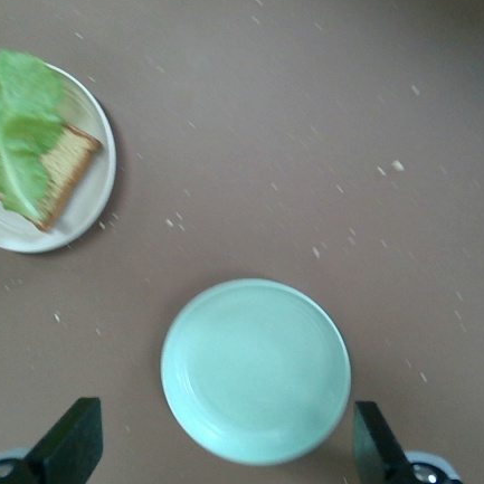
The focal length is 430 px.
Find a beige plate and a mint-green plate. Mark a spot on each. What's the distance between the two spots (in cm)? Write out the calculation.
Beige plate: pixel (2, 228), depth: about 46.5 cm
Mint-green plate: pixel (255, 371), depth: about 47.3 cm
Gap across the image: about 31.5 cm
Depth gap = 47.3 - 46.5 = 0.8 cm
Distance = sqrt(gap across the image^2 + depth gap^2) = sqrt(31.5^2 + 0.8^2) = 31.5 cm
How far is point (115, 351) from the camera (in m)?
0.49
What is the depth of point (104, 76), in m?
0.46
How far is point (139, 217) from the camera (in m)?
0.47
